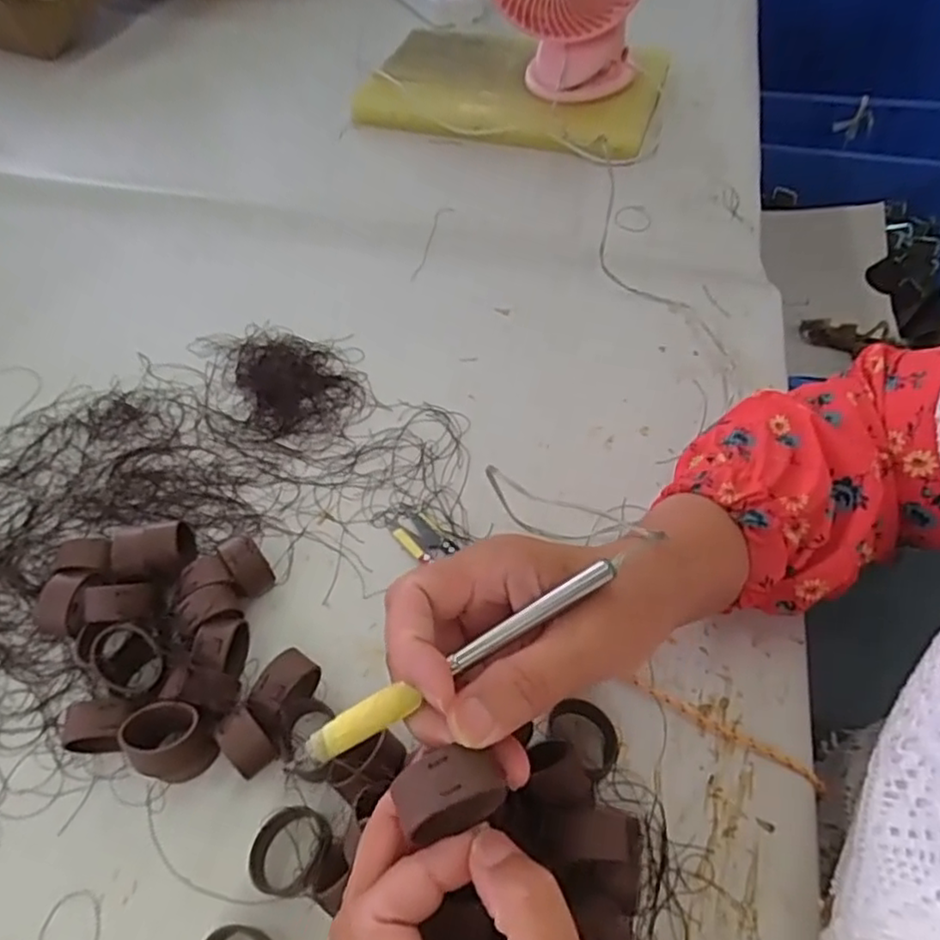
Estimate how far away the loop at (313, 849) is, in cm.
29.7
